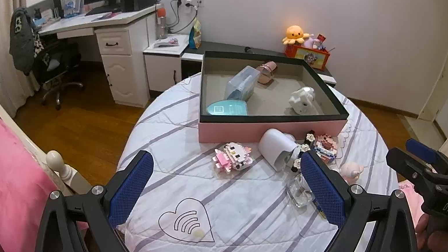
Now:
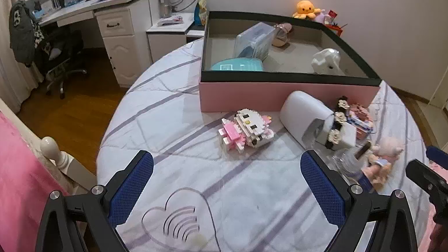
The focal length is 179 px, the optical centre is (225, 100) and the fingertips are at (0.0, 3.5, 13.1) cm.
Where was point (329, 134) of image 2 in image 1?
[294, 162]
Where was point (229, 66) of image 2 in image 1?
[220, 107]
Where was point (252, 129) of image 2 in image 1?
[236, 157]
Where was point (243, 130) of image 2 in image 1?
[230, 158]
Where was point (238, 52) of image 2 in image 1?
[228, 94]
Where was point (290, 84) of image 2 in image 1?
[267, 123]
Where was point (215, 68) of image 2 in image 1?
[210, 109]
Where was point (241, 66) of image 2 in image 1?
[230, 106]
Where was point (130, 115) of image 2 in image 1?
[143, 143]
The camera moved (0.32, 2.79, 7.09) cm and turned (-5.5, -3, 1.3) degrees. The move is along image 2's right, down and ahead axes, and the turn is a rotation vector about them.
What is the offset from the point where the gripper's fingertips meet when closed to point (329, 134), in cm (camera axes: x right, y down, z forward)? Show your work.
Match in image 1: (294, 162)
Lens distortion: too large to triangulate
Depth ≈ 16.5 cm
Right of the camera ≈ 11.1 cm
Down from the camera ≈ 3.7 cm
From the fingertips = (right, down, depth) - fingertips = (11.1, 3.7, 16.5) - (0.0, 3.5, 13.1) = (11.1, 0.2, 3.4) cm
Between the fingers? no
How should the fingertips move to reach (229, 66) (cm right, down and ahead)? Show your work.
Match in image 1: (220, 107)
Lens distortion: small
Without the rotation = (220, 107) rotated by (5.5, 3, -1.3) degrees = (229, 90)
Shift in y = 90 - 66 = 24 px
Pixels from centre = 90 - 100 = -10 px
Depth = (focal length * move down - pixels from centre * move ahead) / shift = (179 * 2.79 - (-10) * 7.09) / 24 = (499.41 - (-70.9)) / 24 = 570.31 / 24 = 23.8 cm
Right of the camera = (x - centre x) * depth / focal length = (229 - 225) * 23.8 / 179 = 0.5 cm
Down from the camera = (y - centre y) * depth / focal length = (66 - 100) * 23.8 / 179 = -4.5 cm
From the fingertips = (right, down, depth) - fingertips = (0.5, -4.5, 23.8) - (0.0, 3.5, 13.1) = (0.5, -8.0, 10.7) cm
Between the fingers? no
